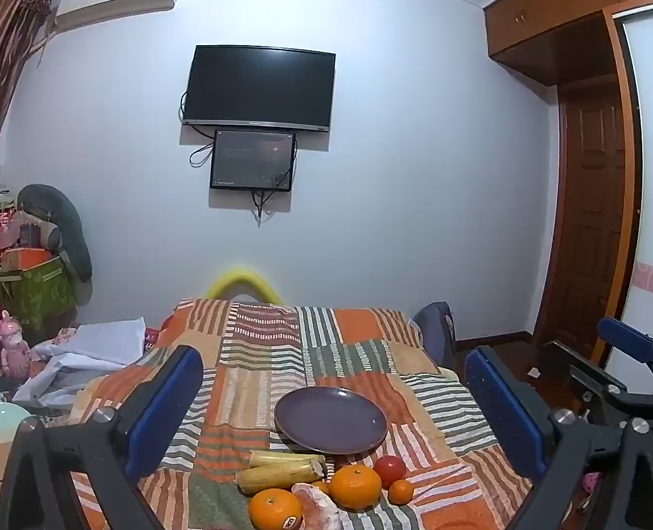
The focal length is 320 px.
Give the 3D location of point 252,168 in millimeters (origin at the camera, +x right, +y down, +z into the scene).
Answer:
(-349, -453, 1412)

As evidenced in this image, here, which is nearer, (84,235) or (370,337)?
(370,337)

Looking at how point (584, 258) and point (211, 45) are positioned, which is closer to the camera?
point (211, 45)

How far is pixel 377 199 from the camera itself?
5.410 ft

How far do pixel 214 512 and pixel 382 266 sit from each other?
5.122 feet

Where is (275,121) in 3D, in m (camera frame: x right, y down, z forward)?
(-0.248, -0.683, 1.389)

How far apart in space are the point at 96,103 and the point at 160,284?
108.8 cm

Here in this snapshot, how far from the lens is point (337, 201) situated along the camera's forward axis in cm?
160.8

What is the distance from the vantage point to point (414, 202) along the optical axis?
1696 millimetres

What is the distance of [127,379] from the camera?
1.593ft

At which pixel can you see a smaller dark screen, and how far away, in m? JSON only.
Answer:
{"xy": [253, 161], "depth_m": 1.406}

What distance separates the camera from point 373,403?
0.556m

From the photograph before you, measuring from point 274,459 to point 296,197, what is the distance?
1338 millimetres

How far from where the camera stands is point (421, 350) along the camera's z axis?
824mm

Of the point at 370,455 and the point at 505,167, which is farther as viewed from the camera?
the point at 505,167

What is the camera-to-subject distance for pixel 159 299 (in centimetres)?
152.4

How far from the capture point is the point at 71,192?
1.280 meters

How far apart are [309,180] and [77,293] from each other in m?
1.489
